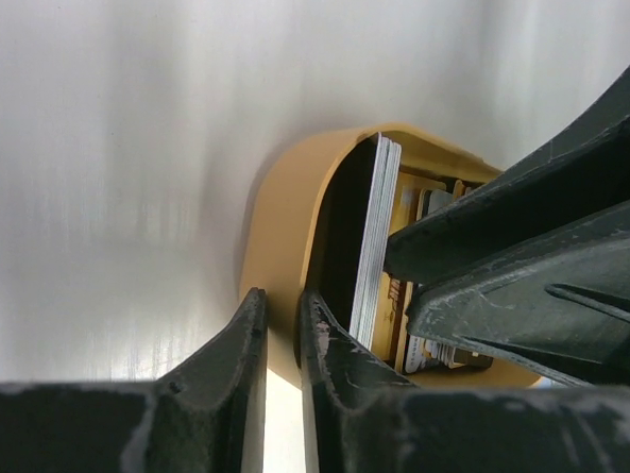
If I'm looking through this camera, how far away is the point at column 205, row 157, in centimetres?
approx. 15.9 centimetres
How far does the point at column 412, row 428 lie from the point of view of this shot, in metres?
approx. 0.032 metres
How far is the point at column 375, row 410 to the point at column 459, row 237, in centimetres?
approx. 11.1 centimetres
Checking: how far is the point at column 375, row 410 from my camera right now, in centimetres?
approx. 3.9 centimetres
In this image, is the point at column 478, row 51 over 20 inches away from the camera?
nope
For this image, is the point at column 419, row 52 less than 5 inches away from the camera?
nope
